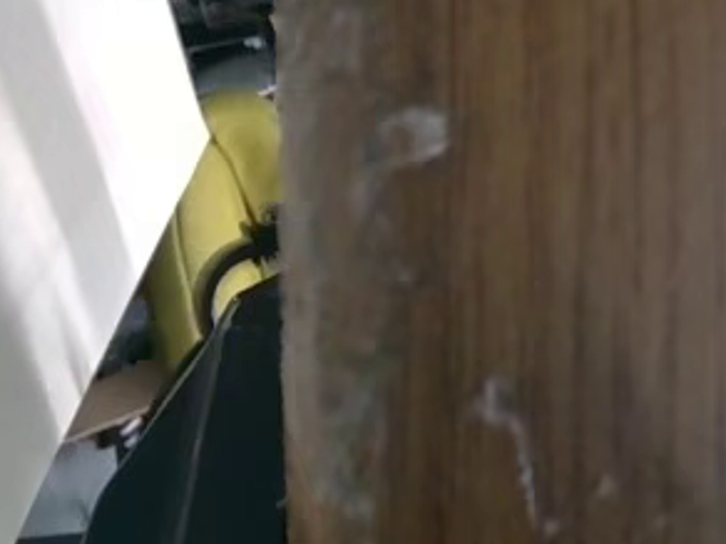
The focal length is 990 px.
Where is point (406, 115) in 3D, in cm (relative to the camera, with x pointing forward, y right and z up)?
(5.4, 0.2, 0.9)

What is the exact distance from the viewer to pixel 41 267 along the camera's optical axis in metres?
0.374

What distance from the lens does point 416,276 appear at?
0.181 ft

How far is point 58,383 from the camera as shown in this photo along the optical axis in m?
0.369

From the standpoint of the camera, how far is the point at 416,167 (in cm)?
5.4

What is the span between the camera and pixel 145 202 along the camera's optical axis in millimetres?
530

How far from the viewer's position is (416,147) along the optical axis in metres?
0.054

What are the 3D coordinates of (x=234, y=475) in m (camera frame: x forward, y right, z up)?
(0.066, -0.008, -0.013)

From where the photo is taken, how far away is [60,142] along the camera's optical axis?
41.9 cm

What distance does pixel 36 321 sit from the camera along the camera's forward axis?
36.0 cm

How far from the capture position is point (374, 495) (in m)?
0.057
